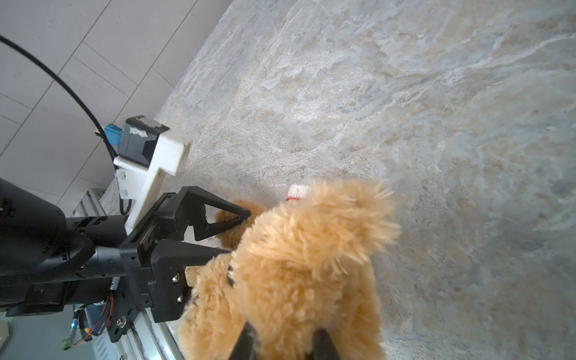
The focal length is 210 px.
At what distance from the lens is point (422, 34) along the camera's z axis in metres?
0.311

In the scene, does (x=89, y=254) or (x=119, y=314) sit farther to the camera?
(x=119, y=314)

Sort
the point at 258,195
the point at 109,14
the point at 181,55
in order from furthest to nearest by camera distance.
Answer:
the point at 181,55 > the point at 109,14 > the point at 258,195

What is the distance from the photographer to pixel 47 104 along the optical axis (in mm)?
446

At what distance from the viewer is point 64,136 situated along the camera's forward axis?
18.90 inches

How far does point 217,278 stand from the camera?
126mm

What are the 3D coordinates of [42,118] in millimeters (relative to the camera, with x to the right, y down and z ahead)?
(-545, -129, 446)

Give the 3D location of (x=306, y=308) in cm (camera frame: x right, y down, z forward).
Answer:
(0.7, 4.4, 7.4)

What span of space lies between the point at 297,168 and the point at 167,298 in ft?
0.700

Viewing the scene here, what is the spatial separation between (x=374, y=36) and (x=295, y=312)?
1.296 feet

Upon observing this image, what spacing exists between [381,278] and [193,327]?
187mm

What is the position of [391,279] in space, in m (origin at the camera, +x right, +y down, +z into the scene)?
(0.108, 0.097, 0.215)

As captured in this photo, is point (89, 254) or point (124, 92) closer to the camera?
point (89, 254)

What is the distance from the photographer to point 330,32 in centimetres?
38.8

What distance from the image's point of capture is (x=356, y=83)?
1.064 ft

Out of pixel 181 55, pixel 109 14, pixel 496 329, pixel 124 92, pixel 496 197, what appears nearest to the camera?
pixel 496 329

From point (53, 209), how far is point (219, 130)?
27.5 centimetres

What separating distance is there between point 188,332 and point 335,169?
0.231m

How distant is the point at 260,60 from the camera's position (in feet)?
1.457

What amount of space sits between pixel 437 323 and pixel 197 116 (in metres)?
0.509

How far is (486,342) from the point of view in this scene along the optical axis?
0.174m

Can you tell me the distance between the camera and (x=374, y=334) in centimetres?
9.5

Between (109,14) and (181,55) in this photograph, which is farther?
(181,55)
